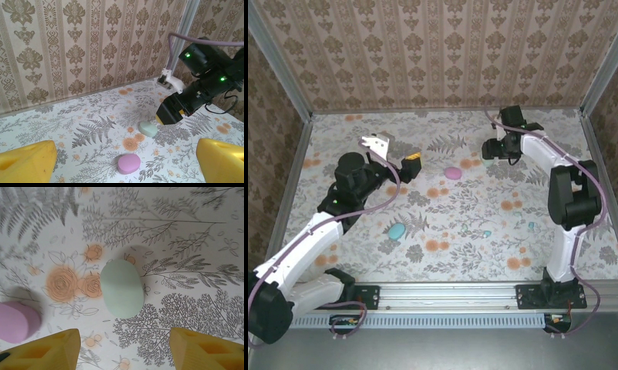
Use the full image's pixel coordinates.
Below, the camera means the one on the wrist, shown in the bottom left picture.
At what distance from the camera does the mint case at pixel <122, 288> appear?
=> The depth of the mint case at pixel <122, 288> is 5.7 inches.
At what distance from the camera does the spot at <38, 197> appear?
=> The depth of the spot at <38, 197> is 7.4 inches.
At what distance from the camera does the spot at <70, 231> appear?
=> The depth of the spot at <70, 231> is 7.2 inches.
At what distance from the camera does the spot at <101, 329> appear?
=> The depth of the spot at <101, 329> is 6.9 inches.
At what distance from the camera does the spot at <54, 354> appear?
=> The depth of the spot at <54, 354> is 2.5 inches.
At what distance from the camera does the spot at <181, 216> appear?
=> The depth of the spot at <181, 216> is 6.3 inches.
